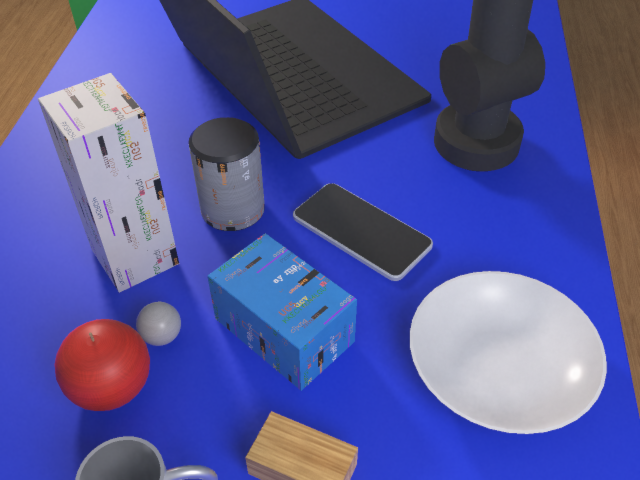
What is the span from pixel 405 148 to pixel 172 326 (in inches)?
15.36

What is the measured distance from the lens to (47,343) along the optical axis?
2.318 ft

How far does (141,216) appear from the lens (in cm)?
70.0

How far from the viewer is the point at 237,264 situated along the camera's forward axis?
2.243 feet

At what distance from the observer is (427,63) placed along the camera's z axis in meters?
1.035

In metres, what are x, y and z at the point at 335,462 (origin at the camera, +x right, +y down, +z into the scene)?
(0.013, 0.183, 0.586)

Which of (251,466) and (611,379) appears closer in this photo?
(251,466)

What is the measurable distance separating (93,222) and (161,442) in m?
0.216

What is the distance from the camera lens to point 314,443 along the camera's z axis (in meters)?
0.598

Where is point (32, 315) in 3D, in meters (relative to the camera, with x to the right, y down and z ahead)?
(-0.294, 0.077, 0.730)

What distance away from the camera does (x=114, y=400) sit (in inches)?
24.39

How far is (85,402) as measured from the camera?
61.5cm

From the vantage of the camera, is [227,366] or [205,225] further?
[205,225]

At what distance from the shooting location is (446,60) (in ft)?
2.704

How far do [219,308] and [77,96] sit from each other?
0.237 meters

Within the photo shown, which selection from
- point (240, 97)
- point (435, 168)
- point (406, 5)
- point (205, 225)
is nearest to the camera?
point (205, 225)
